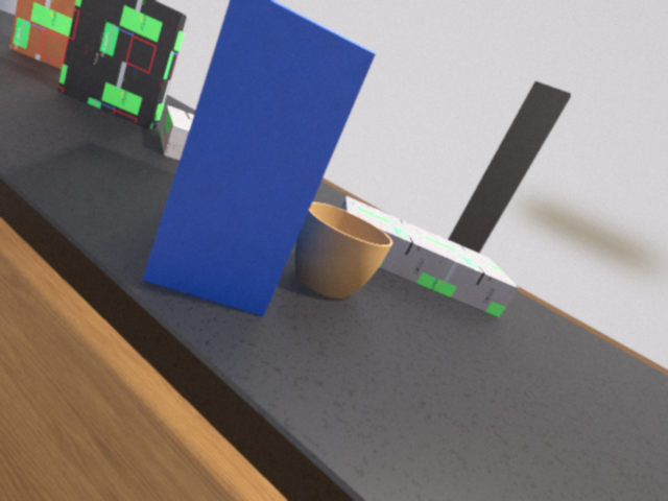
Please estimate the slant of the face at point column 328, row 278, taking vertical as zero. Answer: 18 deg
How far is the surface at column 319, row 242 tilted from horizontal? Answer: 86 deg
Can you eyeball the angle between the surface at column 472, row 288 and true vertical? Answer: 0 deg
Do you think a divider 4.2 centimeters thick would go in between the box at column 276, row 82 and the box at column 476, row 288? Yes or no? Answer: yes
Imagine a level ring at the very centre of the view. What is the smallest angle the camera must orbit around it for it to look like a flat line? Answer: 18 deg
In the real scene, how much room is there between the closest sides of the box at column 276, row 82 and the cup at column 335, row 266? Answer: 1.5 centimeters
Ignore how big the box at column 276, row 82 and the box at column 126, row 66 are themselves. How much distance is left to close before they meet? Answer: 21.6 centimeters
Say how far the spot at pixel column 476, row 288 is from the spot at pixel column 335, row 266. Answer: 21.7 centimeters
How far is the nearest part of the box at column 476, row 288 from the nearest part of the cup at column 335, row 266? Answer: 5.8 centimeters
